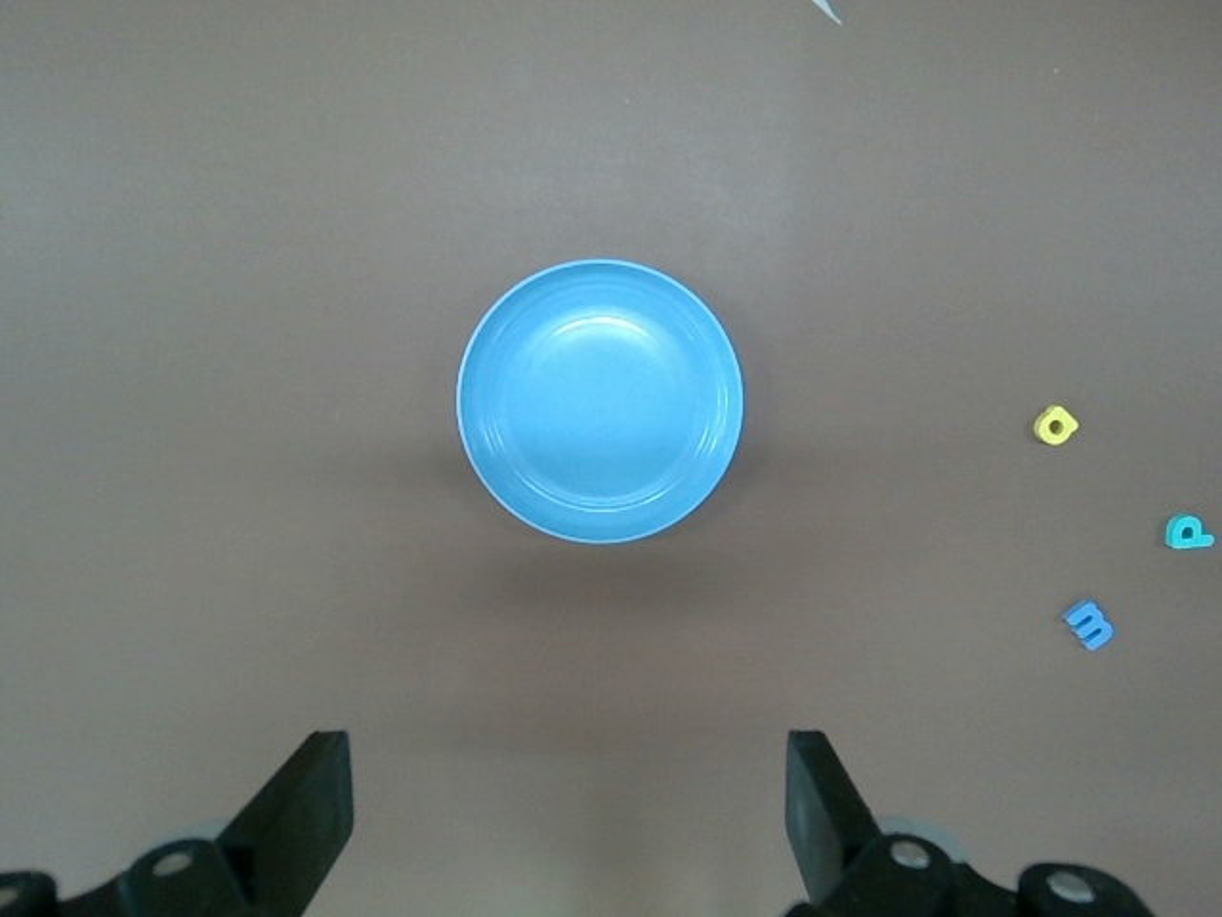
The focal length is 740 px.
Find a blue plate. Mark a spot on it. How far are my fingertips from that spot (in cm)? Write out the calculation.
Where the fingertips would meet: at (570, 746), depth ≈ 16.4 cm
Blue plate: at (600, 381), depth ≈ 52.6 cm
Forward = object depth − fingertip depth = 52.6 − 16.4 = 36.2 cm
Right of the fingertips ≈ -0.1 cm
Down from the fingertips ≈ -12.3 cm
Total distance = √(forward² + right² + down²) = √(36.2² + (-0.1)² + (-12.3)²) = 38.2 cm
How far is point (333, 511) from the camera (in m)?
0.551
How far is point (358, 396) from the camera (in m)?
0.533
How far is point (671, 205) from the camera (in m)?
0.506
